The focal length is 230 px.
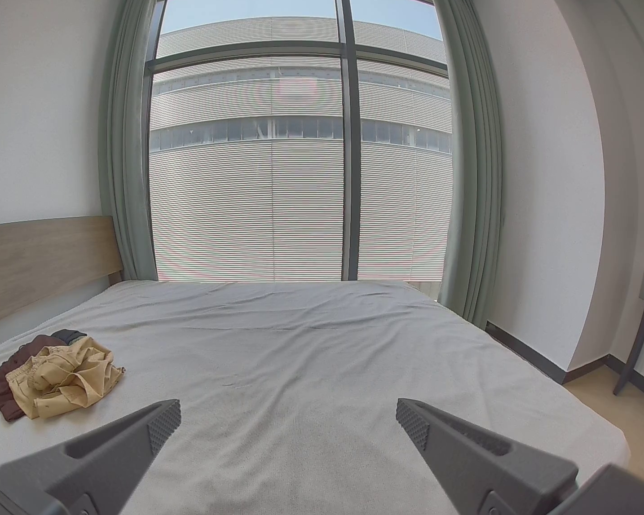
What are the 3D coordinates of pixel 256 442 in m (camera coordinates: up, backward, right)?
(-0.328, -0.326, -0.108)

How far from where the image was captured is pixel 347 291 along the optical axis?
1269 millimetres

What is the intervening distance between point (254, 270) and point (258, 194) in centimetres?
51.8

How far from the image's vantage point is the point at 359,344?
2.315 feet

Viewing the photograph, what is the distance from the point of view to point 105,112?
105.8cm

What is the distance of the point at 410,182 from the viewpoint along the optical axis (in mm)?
1525

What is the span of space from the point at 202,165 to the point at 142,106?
63.2cm

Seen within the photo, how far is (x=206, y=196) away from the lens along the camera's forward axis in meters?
1.440

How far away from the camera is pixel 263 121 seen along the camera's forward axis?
1438 mm

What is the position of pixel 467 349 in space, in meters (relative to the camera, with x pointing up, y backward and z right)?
(-0.283, -0.666, 0.481)

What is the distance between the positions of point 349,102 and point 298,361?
1.529 m

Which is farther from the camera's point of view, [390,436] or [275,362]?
[275,362]

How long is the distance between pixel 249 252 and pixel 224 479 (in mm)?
1394

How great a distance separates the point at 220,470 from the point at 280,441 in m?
0.116

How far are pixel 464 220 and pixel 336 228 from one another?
2.836 ft

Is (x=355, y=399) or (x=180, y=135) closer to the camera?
(x=355, y=399)

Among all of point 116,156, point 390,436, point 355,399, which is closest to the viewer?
point 390,436

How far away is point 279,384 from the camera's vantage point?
19.47 inches

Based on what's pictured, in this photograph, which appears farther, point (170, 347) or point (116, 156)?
point (116, 156)

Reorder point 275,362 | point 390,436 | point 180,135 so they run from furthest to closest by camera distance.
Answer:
point 180,135
point 275,362
point 390,436

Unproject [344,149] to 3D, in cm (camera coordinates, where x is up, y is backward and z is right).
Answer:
(71.9, -151.7, 16.0)

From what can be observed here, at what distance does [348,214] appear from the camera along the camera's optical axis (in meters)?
1.527

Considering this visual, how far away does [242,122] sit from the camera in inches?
55.75
